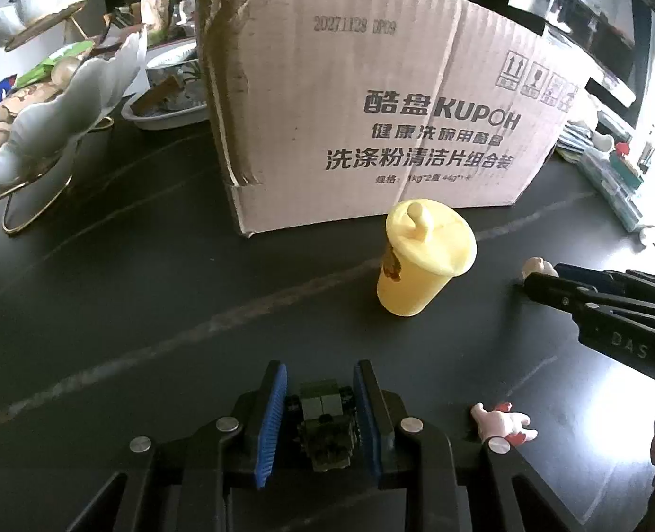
[INFO] the spot at [388, 367] observed depth: 14.0 cm.
[INFO] viewer distance to the spot at [102, 284]: 15.6 cm.
[INFO] the spot at [409, 108] z-depth: 12.4 cm.
[INFO] the spot at [310, 274] camera depth: 16.9 cm.
[INFO] the spot at [182, 140] vs the spot at [340, 508] depth delta: 15.4 cm.
[INFO] camera depth of the spot at [424, 442]: 6.6 cm.
[INFO] Euclidean the spot at [310, 274]–the spot at [424, 442]: 11.7 cm.
